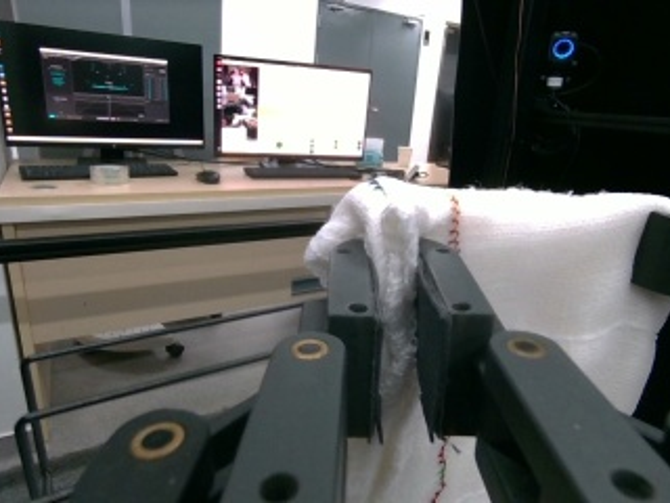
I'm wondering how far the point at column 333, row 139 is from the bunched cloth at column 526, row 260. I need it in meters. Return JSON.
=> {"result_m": 1.76}
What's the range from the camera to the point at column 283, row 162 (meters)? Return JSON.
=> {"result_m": 1.79}
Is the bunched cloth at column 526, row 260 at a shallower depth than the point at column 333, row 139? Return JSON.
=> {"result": true}
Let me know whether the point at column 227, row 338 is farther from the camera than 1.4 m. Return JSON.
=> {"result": true}
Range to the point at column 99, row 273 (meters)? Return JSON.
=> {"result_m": 1.28}
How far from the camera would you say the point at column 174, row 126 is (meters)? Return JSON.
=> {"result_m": 1.61}
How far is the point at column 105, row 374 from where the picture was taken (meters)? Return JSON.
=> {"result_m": 1.66}
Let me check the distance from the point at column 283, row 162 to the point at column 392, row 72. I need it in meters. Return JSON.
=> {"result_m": 3.61}
